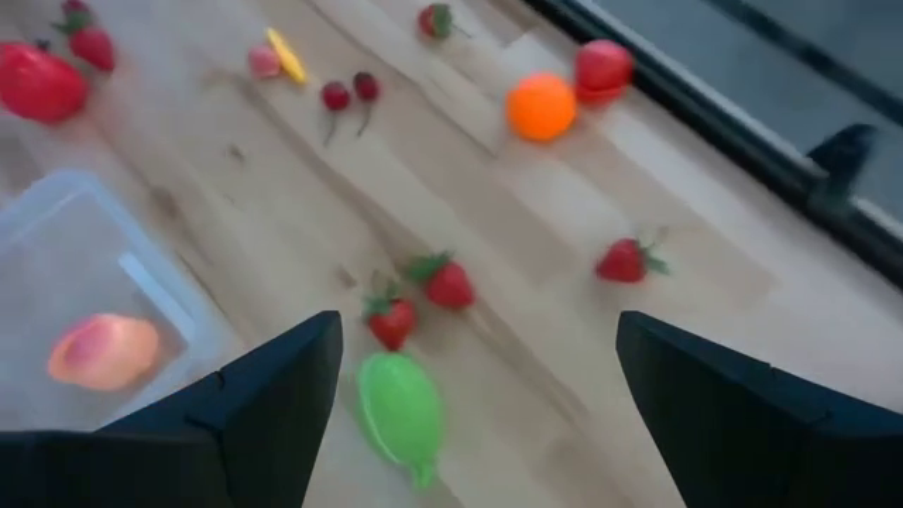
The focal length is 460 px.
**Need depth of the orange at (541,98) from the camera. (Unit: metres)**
0.338 m

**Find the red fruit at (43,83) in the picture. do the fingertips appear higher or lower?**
lower

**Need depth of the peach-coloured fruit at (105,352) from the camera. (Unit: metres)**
0.285 m

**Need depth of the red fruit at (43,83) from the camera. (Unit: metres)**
0.360 m

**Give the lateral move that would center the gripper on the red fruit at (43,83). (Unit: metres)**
left 0.332 m

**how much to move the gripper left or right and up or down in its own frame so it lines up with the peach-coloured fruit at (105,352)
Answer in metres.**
left 0.227 m, then down 0.104 m

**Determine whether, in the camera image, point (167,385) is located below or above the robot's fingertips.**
below

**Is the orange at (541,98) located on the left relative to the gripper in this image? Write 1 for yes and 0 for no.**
0

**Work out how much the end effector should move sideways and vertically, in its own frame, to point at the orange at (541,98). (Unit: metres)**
right 0.056 m, then up 0.043 m

